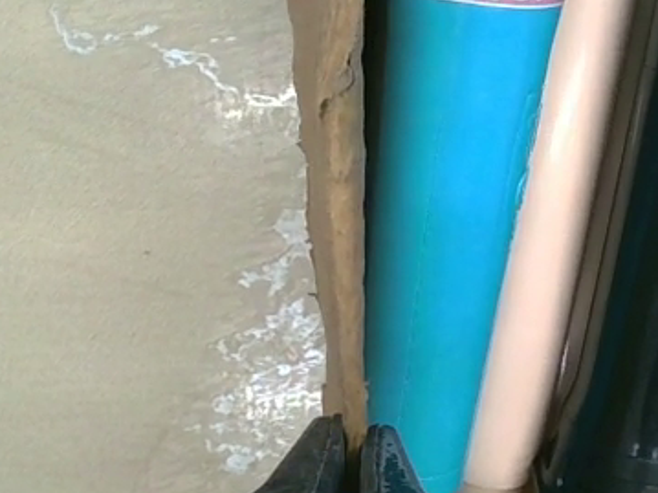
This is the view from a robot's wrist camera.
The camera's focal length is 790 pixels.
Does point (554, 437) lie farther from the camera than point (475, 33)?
Yes.
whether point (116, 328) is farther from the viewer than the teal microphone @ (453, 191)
Yes.
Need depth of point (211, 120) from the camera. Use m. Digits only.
0.275
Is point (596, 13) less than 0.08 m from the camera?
No.
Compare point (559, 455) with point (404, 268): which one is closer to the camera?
point (404, 268)
